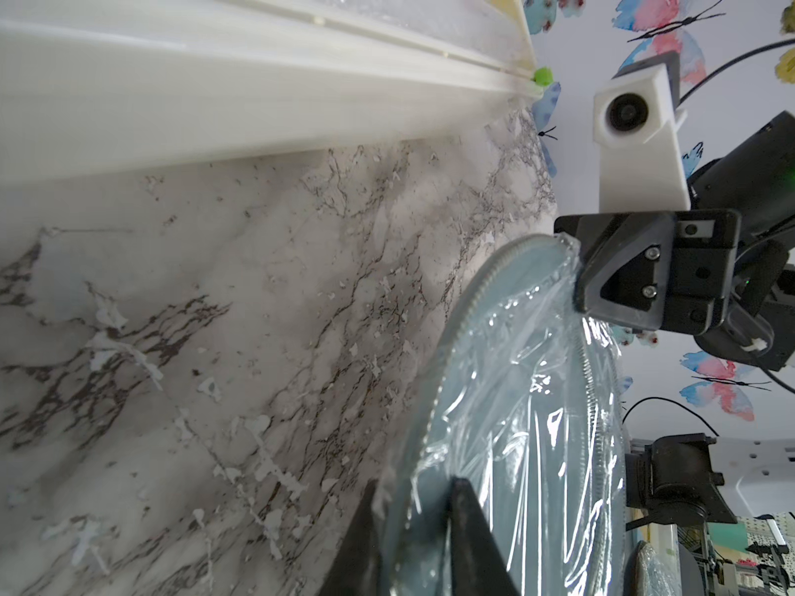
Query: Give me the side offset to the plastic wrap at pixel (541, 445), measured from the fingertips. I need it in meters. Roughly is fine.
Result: right by 0.06 meters
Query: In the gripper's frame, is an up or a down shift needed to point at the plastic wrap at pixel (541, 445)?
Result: down
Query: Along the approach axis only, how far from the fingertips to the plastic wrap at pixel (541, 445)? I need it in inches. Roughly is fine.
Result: around 2 inches
